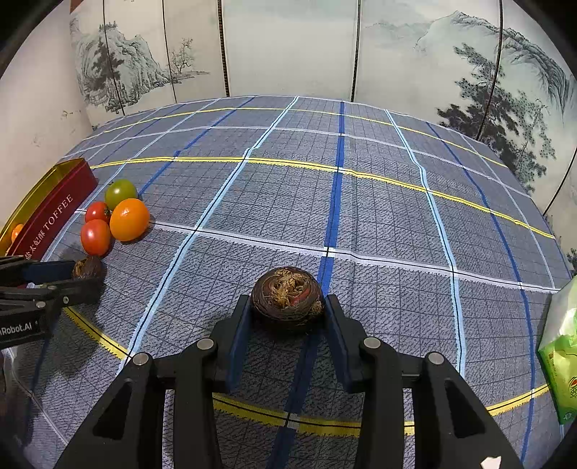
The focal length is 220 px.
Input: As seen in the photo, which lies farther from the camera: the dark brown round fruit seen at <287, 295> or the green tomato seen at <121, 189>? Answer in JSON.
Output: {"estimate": "green tomato"}
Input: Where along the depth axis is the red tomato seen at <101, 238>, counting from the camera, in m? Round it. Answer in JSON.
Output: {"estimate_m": 0.14}
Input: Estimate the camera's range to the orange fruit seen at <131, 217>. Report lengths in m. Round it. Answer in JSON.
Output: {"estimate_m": 0.15}
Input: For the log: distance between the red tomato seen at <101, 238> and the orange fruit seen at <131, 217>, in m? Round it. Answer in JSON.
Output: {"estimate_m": 0.04}
